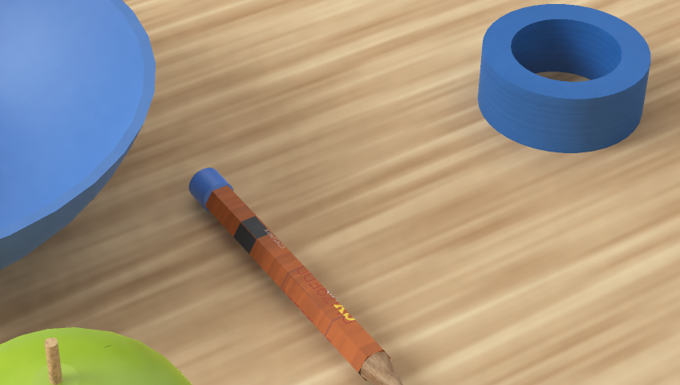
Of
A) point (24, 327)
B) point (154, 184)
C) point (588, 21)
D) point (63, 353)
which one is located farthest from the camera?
point (588, 21)

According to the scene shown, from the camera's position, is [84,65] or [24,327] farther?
[84,65]

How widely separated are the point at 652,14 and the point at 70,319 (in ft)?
0.723

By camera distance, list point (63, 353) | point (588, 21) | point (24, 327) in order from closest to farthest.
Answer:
point (63, 353)
point (24, 327)
point (588, 21)

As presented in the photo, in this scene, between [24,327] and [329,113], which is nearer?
[24,327]

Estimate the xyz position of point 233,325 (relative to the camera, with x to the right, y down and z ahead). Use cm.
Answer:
(-2.7, 3.3, 41.4)

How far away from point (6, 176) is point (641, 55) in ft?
0.600

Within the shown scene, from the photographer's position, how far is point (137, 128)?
40.9 centimetres

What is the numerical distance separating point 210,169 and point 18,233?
8.0 centimetres

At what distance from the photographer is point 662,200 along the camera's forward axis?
0.454 metres

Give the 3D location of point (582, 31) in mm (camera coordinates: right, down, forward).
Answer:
(72, -48, 490)

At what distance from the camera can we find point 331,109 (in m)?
0.485

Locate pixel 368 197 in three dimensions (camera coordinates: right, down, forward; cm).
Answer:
(0.8, 0.1, 45.3)

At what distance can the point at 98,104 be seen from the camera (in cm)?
44.9

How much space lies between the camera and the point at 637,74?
468mm

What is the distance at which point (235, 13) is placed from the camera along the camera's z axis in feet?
1.717

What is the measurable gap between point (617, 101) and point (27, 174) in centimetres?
16.5

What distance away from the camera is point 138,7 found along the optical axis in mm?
525

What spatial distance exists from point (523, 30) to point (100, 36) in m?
0.124

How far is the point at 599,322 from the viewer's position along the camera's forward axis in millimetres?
417

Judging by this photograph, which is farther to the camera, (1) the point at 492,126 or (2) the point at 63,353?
(1) the point at 492,126

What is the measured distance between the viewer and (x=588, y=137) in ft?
1.534
